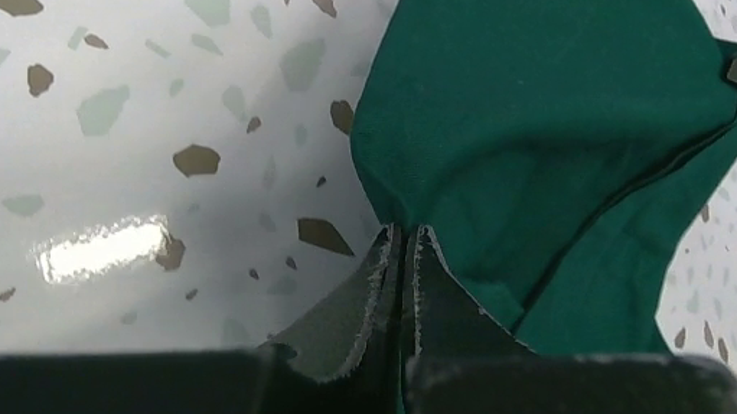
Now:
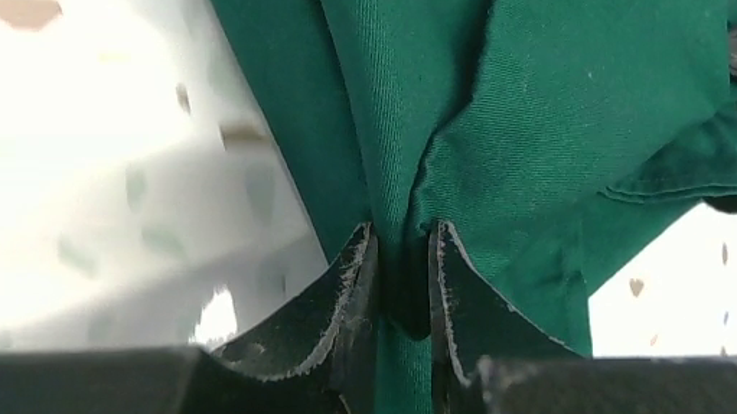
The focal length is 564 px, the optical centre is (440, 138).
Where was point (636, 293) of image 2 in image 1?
out of view
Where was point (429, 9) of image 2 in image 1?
out of view
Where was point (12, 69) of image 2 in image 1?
out of view
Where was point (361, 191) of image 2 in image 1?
moved
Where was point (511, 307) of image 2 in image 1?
on the gripper
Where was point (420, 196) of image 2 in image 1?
moved
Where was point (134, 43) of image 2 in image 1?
out of view
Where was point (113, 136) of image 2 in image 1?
out of view
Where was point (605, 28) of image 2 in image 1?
out of view
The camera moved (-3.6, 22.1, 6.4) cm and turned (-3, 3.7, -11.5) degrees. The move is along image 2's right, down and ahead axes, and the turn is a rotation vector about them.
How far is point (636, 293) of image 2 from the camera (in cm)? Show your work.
Same point in image 1: out of view, so can't triangulate
Depth ≈ 32.3 cm
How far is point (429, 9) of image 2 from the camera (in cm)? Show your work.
Same point in image 1: out of view, so can't triangulate
Depth ≈ 15.7 cm
